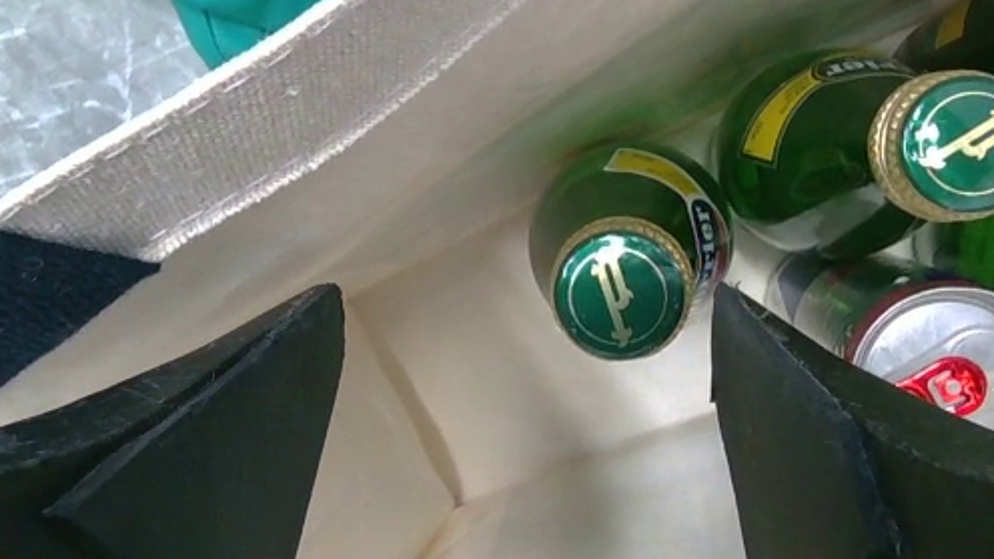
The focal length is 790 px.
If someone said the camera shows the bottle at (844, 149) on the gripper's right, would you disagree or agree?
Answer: agree
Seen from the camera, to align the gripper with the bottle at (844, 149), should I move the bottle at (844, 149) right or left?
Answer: left
